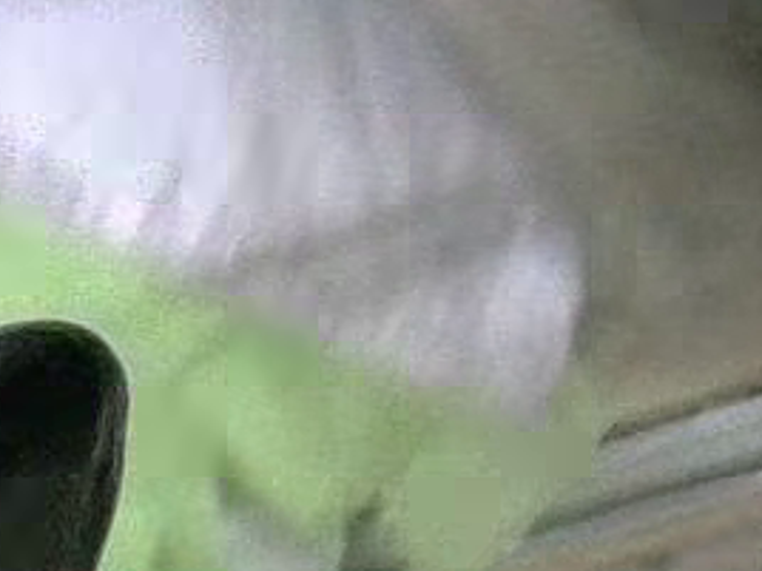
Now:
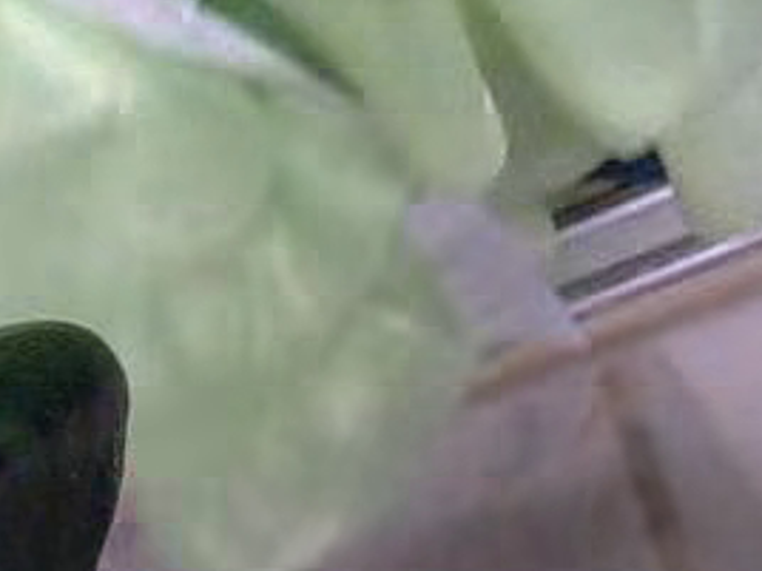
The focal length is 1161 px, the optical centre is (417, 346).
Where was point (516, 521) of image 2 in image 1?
out of view
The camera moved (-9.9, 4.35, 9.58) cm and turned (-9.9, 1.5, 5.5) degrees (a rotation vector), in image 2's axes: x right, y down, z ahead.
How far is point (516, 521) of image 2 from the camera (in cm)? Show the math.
In image 1: out of view, so can't triangulate
Depth by eye ~ 69.5 cm
